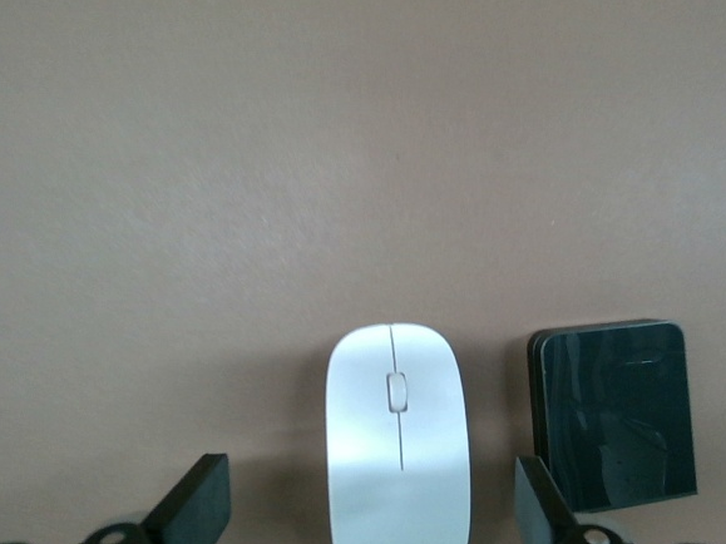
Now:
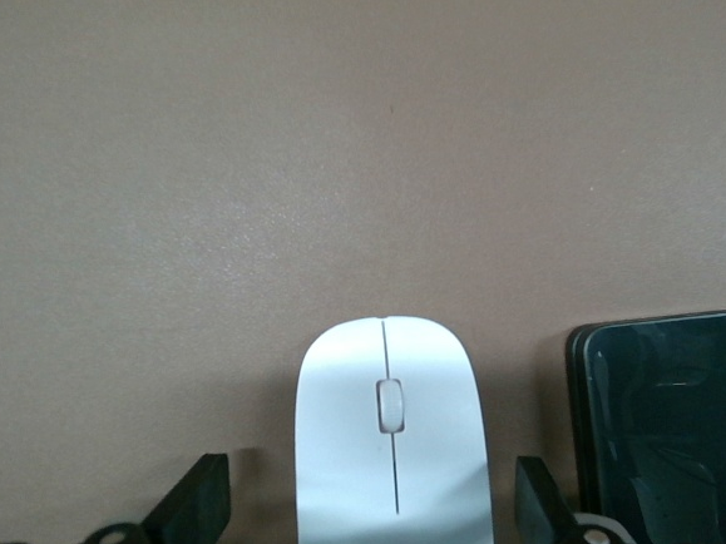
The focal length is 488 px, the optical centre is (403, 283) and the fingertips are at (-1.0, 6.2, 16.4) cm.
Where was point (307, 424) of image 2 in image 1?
[335, 404]
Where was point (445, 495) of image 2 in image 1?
[437, 456]
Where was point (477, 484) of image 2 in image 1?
[460, 447]
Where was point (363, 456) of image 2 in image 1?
[376, 428]
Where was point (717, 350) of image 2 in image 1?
[641, 351]
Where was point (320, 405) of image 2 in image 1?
[344, 390]
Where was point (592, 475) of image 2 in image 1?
[544, 443]
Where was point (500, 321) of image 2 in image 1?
[479, 326]
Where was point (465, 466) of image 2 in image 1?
[452, 435]
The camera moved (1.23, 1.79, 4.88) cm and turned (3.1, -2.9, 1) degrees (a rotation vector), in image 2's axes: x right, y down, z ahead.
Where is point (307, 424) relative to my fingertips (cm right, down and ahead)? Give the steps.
In image 1: (335, 404)
Lens distortion: small
With the camera's turn undone = (335, 404) rotated by (-3.1, 2.9, -1) degrees = (362, 433)
Parallax in x = 362 − 307 = 55 px
Pixels from centre = 362 − 403 = -41 px
Depth = (focal length × move right − pixels from centre × move ahead) ÷ parallax = (488 × 1.23 − (-41) × 4.88) ÷ 55 = (600.24 − (-200.08)) ÷ 55 = 800.32 ÷ 55 = 14.6 cm
Right of the camera = (x − centre x) × depth ÷ focal length = (307 − 403) × 14.6 ÷ 488 = -2.9 cm
Down from the camera = (y − centre y) × depth ÷ focal length = (424 − 283) × 14.6 ÷ 488 = 4.2 cm
From the fingertips = (right, down, depth) − fingertips = (-2.9, 4.2, 14.6) − (-1.0, 6.2, 16.4) = (-1.9, -2.0, -1.8) cm
If I closed now, would that point be between the fingertips? no
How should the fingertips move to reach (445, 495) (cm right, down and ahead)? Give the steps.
In image 1: (437, 456)
Lens distortion: small
With the camera's turn undone = (437, 456) rotated by (-3.1, 2.9, -1) degrees = (466, 486)
Parallax in x = 466 − 445 = 21 px
Pixels from centre = 466 − 403 = 63 px
Depth = (focal length × move right − pixels from centre × move ahead) ÷ parallax = (488 × 1.23 − 63 × 4.88) ÷ 21 = (600.24 − 307.44) ÷ 21 = 292.8 ÷ 21 = 13.9 cm
Right of the camera = (x − centre x) × depth ÷ focal length = (445 − 403) × 13.9 ÷ 488 = 1.2 cm
Down from the camera = (y − centre y) × depth ÷ focal length = (495 − 283) × 13.9 ÷ 488 = 6.0 cm
From the fingertips = (right, down, depth) − fingertips = (1.2, 6.0, 13.9) − (-1.0, 6.2, 16.4) = (2.2, -0.2, -2.5) cm
If I closed now, would that point be between the fingertips? maybe
